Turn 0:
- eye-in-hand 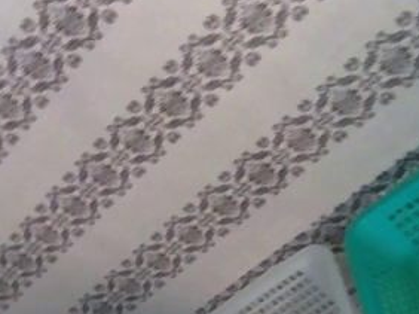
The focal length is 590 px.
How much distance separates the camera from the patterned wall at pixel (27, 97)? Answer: ~0.616 m
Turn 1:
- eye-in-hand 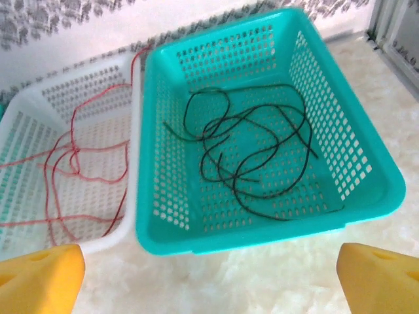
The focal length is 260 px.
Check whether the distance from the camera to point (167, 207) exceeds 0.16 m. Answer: yes
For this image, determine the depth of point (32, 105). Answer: ~0.492 m
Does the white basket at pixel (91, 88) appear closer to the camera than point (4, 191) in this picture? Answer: no
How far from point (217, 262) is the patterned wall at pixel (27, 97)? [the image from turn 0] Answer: ~0.315 m
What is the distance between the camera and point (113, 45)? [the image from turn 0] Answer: ~0.593 m
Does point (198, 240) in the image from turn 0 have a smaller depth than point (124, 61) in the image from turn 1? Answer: no
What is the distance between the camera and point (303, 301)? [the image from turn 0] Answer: ~0.723 m
